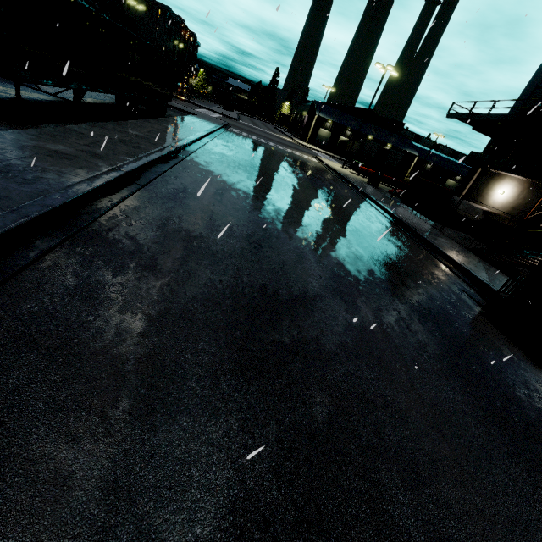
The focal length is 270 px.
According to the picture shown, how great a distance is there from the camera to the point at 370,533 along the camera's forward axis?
2.24 metres

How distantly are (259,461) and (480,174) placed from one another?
3010 cm

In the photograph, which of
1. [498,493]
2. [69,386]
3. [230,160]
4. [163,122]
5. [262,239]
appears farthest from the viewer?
[163,122]

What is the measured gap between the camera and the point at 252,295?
14.9 feet

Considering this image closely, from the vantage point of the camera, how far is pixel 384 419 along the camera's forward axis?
3271 mm

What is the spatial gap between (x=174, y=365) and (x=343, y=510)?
2.06 m

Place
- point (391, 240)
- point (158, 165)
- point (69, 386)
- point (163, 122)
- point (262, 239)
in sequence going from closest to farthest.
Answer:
1. point (69, 386)
2. point (262, 239)
3. point (158, 165)
4. point (391, 240)
5. point (163, 122)

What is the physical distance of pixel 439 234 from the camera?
14586 millimetres

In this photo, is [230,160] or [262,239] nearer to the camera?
[262,239]

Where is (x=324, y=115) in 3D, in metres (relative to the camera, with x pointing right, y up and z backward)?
(10.69, 30.89, -53.88)

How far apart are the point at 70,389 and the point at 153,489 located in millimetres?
1141

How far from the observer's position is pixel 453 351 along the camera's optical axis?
516 centimetres

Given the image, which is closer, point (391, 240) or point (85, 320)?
point (85, 320)

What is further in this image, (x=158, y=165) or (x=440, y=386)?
(x=158, y=165)

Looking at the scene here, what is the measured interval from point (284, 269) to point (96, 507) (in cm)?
445

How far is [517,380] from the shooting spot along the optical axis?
5035 mm

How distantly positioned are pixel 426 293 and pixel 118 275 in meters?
7.21

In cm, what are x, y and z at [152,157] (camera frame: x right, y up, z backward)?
(-378, 362, -860)

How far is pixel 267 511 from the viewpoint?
84.3 inches

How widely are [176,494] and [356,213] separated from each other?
42.6 feet

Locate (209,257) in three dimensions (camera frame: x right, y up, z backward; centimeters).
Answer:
(-117, 27, -514)

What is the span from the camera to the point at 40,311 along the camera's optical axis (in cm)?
297

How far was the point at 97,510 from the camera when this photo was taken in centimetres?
184
